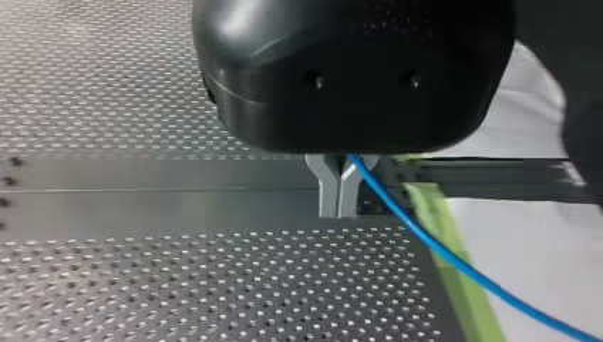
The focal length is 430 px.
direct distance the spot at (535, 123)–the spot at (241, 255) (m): 0.592
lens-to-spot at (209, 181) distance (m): 0.563
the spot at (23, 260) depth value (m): 0.457
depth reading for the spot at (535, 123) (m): 0.781
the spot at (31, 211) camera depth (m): 0.491
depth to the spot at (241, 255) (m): 0.507
